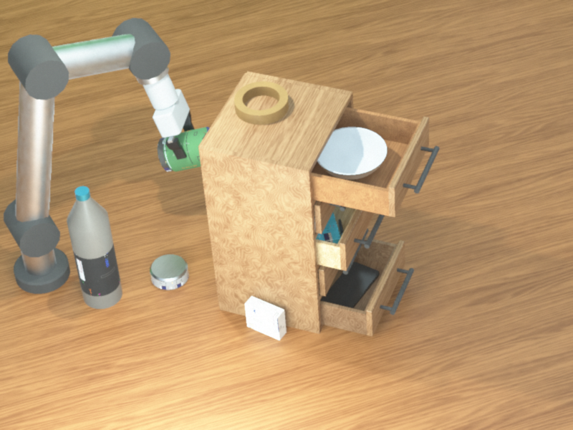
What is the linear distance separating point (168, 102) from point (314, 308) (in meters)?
0.553

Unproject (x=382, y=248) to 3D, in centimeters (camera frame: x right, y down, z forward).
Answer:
(21.0, 7.3, 343.2)

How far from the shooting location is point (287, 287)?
327.5 centimetres

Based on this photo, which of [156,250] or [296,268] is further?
[156,250]

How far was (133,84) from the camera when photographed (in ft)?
13.143

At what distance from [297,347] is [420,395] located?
28.9 cm

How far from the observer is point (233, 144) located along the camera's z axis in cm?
309.5

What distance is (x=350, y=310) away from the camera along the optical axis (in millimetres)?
3281

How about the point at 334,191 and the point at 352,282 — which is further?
the point at 352,282

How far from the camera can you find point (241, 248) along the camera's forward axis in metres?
3.246

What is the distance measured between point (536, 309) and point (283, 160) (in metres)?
0.694

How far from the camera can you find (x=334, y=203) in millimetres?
3083

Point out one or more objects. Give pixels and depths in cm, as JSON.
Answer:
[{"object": "bowl", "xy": [352, 153], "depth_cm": 317.9}]

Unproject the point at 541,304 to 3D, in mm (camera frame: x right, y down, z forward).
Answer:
(550, 193, 3363)

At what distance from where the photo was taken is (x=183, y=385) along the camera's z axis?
10.687 feet

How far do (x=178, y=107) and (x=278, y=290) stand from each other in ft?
1.545

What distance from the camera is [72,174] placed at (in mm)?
3766

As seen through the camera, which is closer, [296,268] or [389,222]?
[296,268]
